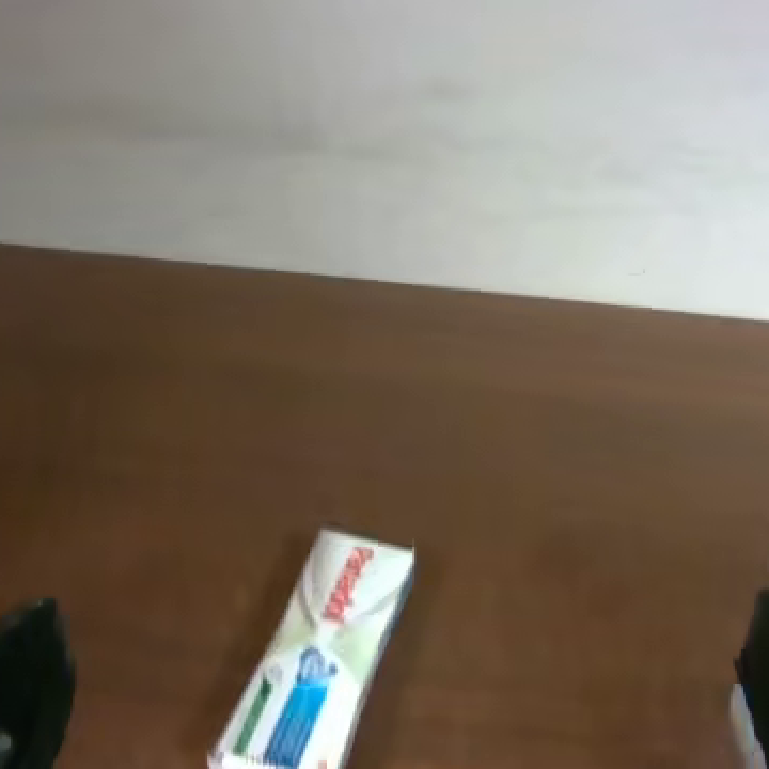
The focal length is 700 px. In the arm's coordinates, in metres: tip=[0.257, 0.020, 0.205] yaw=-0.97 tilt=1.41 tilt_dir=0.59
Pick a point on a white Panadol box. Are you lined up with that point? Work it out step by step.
White Panadol box: pixel (291, 727)
Where the gripper would land if it went straight down: below the picture
Gap right in the picture: about -0.036 m
Gap up in the picture: about 0.085 m
Picture right, in the arm's axes = (cos(yaw), sin(yaw)) = (cos(-0.97), sin(-0.97)) = (0.565, -0.825)
Picture up, in the arm's axes = (-sin(yaw), cos(yaw)) = (0.825, 0.565)
Move = gap right * picture right + gap up * picture up = -0.036 * (0.565, -0.825) + 0.085 * (0.825, 0.565) = (0.050, 0.078) m
Target = tip + move = (0.257, 0.020) + (0.050, 0.078) = (0.307, 0.098) m
Length of the move = sqrt(0.050^2 + 0.078^2) = 0.093 m
Lined up (within 0.02 m)? 0.093 >= 0.02, so no
